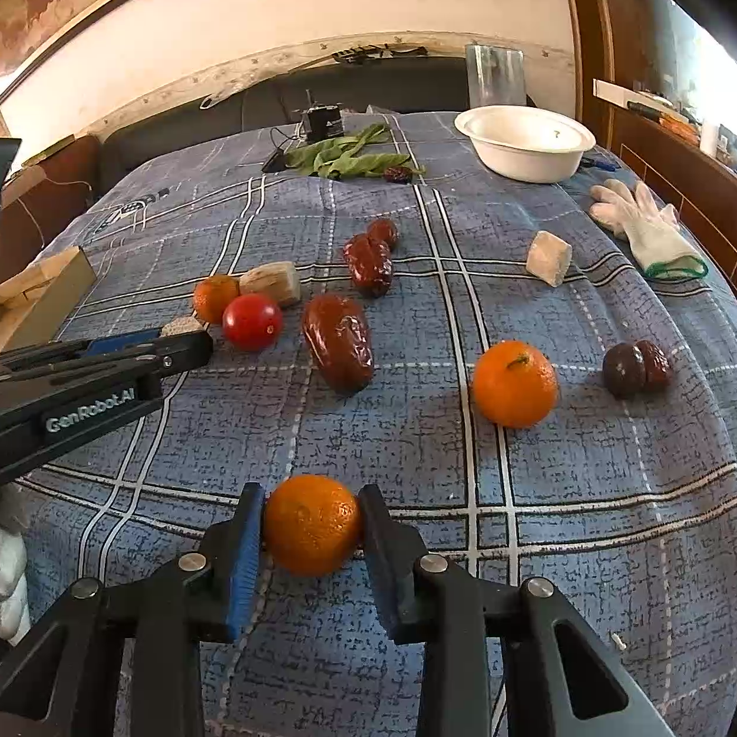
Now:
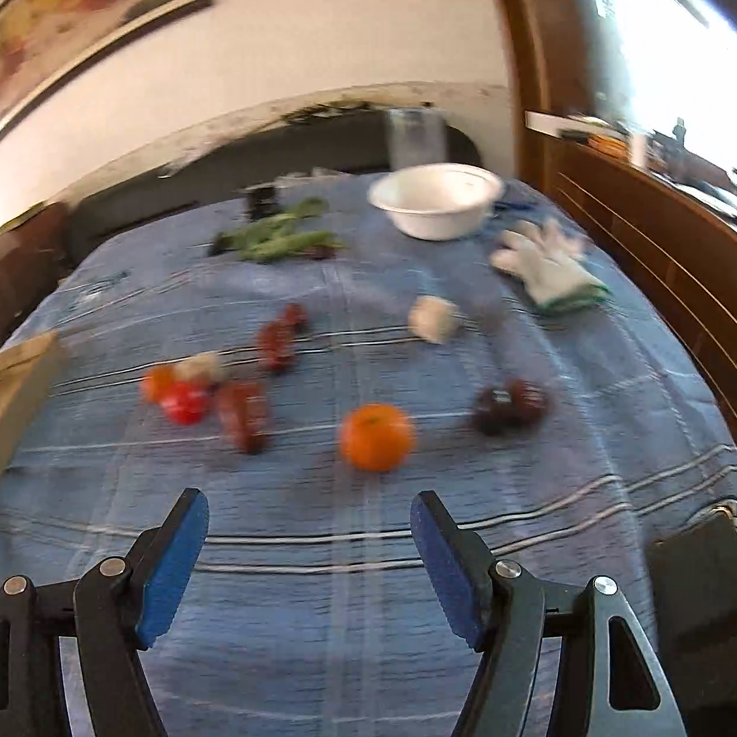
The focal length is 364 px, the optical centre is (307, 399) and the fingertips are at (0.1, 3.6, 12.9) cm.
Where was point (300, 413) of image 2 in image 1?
[406, 344]
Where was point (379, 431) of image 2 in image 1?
[528, 374]
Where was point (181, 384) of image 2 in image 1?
[247, 298]
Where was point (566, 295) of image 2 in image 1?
[669, 262]
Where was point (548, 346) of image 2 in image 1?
[664, 310]
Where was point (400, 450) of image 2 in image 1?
[548, 402]
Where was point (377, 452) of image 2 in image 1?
[521, 402]
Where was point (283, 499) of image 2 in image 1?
[393, 455]
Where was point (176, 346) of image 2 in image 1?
[232, 260]
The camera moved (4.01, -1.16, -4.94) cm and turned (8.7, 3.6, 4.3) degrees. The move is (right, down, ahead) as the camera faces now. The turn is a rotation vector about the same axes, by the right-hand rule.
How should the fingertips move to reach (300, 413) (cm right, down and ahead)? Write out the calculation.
Same point in image 1: (406, 344)
Lens distortion: small
Without the rotation = (406, 344) rotated by (-8.7, -3.6, -4.3) degrees = (379, 394)
Disparity in x = 379 − 300 = 79 px
Pixels from centre = 379 − 307 = 72 px
Depth = (focal length × move right − pixels from centre × move ahead) ÷ disparity = (364 × 4.01 − 72 × (-4.94)) ÷ 79 = (1459.64 − (-355.68)) ÷ 79 = 1815.32 ÷ 79 = 23.0 cm
Right of the camera = (x − centre x) × depth ÷ focal length = (300 − 307) × 23.0 ÷ 364 = -0.4 cm
Down from the camera = (y − centre y) × depth ÷ focal length = (413 − 399) × 23.0 ÷ 364 = 0.9 cm
Offset = (right, down, depth) − fingertips = (-0.4, 0.9, 23.0) − (0.1, 3.6, 12.9) = (-0.5, -2.7, 10.1) cm
Between the fingers? no
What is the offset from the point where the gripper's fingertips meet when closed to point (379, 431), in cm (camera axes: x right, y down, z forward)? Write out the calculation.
Same point in image 1: (528, 374)
Lens distortion: too large to triangulate
Estimated depth ≈ 17.1 cm
Right of the camera = (x − centre x) × depth ÷ focal length = (379 − 307) × 17.1 ÷ 364 = 3.4 cm
Down from the camera = (y − centre y) × depth ÷ focal length = (431 − 399) × 17.1 ÷ 364 = 1.5 cm
Offset = (right, down, depth) − fingertips = (3.4, 1.5, 17.1) − (0.1, 3.6, 12.9) = (3.3, -2.1, 4.2) cm
Between the fingers? no
